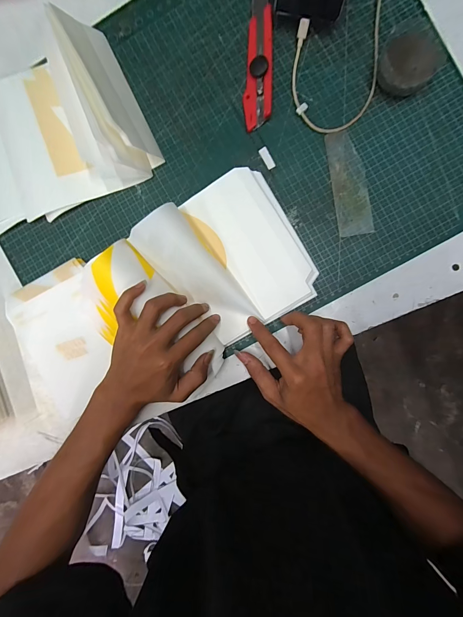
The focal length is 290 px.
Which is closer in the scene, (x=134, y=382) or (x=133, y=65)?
(x=134, y=382)

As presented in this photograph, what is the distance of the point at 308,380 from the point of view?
0.305 metres

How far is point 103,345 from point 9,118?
1.031 feet

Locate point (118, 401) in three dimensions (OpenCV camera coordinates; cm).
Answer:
(-12.8, 10.5, 32.3)

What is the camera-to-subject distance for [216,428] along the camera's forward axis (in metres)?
0.450

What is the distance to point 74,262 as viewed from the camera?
1.183ft

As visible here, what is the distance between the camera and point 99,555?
1.124m

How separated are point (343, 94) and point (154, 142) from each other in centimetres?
23.8

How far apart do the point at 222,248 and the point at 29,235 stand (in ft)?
0.846

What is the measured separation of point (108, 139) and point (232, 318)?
0.786 ft

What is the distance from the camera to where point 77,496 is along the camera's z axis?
1.056 feet

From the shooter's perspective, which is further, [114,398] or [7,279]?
[7,279]

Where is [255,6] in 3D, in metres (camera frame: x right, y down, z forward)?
(0.029, -0.364, 0.345)

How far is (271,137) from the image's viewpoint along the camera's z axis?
0.352 metres

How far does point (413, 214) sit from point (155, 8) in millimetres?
412

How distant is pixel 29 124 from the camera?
36.3cm

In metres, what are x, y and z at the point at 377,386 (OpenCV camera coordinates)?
(0.518, 0.277, 1.015)

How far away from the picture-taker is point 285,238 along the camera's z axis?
0.344 meters

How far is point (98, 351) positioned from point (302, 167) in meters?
0.343

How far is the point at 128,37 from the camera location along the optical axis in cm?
36.4
